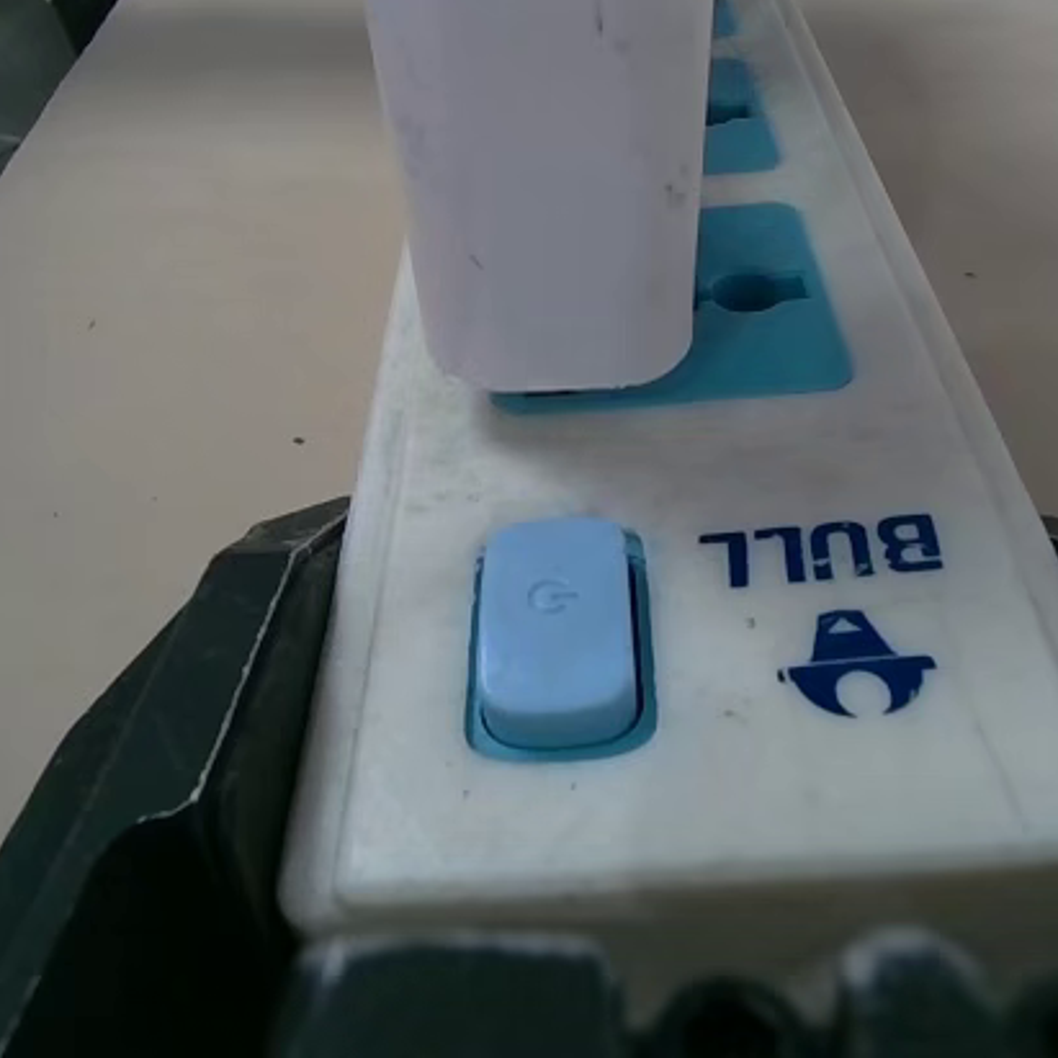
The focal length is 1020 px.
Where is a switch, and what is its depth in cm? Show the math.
Position in the image: (554, 647)
Edge pixels: (557, 518), (557, 747)
Apparent size = 747 - 518 = 229 px
Physical size ≈ 1.6 cm
Depth = focal length · physical size / apparent size = 1020 · 1.6 / 229 = 7.1 cm
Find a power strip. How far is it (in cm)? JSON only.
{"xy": [894, 737], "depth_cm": 6.4}
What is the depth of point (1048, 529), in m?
0.08
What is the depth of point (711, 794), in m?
0.06
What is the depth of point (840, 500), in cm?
7.6
